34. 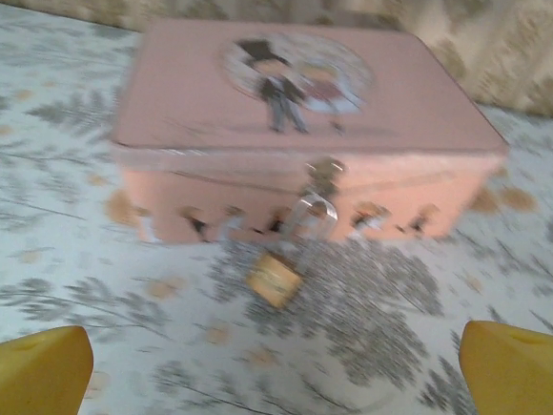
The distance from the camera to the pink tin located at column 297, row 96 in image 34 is 247 millimeters.
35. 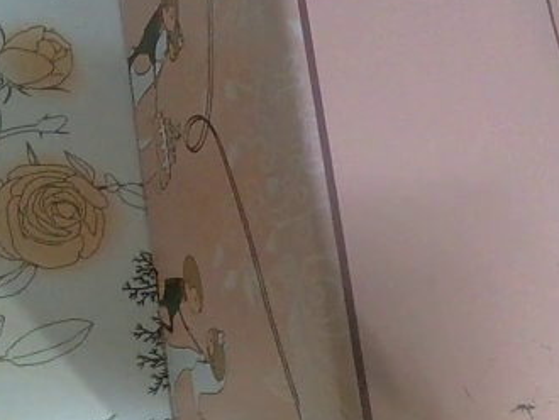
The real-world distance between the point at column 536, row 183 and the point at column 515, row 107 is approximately 14 millimeters.
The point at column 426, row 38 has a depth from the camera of 113 millimeters.
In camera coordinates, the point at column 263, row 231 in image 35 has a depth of 111 millimeters.
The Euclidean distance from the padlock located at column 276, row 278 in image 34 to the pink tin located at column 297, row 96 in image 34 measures 119 millimeters.
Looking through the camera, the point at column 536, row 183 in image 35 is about 118 millimeters away.
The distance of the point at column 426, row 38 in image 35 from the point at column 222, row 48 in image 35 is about 36 millimeters.
